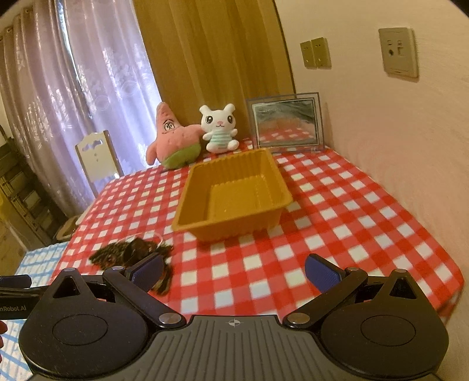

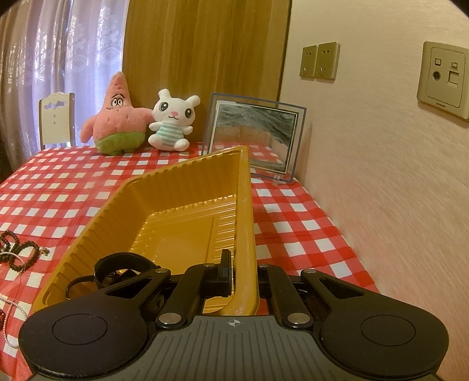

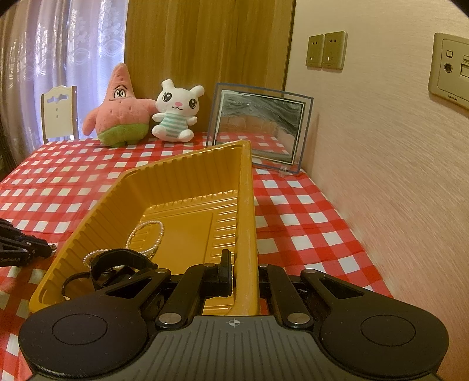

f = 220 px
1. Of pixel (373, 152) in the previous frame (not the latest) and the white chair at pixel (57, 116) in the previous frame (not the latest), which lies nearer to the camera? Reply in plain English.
Looks like pixel (373, 152) in the previous frame (not the latest).
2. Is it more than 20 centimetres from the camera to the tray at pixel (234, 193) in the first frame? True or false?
true
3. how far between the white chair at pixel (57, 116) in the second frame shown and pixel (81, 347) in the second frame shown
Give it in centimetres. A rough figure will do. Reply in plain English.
approx 175 centimetres
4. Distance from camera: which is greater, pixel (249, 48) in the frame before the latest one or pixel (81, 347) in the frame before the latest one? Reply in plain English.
The more distant is pixel (249, 48) in the frame before the latest one.
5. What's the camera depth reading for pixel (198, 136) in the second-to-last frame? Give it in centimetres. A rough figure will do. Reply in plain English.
It's about 66 centimetres away.
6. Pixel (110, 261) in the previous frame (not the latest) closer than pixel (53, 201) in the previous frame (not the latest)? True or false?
true
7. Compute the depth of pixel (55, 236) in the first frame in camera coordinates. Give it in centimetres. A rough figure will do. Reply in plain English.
163 centimetres, roughly.
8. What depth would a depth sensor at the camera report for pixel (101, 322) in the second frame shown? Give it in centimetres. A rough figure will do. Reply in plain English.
It's about 5 centimetres away.
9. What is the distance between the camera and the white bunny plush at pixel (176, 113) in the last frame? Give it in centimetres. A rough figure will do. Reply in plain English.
Roughly 53 centimetres.
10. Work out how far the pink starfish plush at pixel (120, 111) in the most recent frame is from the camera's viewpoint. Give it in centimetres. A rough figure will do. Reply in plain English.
About 48 centimetres from the camera.
